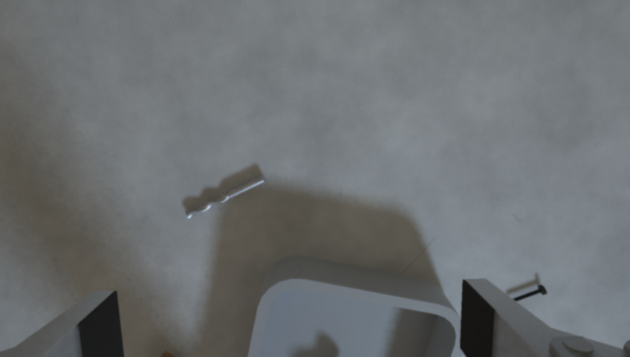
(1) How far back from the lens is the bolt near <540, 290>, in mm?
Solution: 282 mm
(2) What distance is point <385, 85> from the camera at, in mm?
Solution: 253 mm
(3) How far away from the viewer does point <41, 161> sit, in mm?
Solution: 259 mm
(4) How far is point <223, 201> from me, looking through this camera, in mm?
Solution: 268 mm
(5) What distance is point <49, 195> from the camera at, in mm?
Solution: 264 mm
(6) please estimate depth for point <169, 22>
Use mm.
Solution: 242 mm
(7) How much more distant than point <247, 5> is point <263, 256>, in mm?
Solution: 36 mm
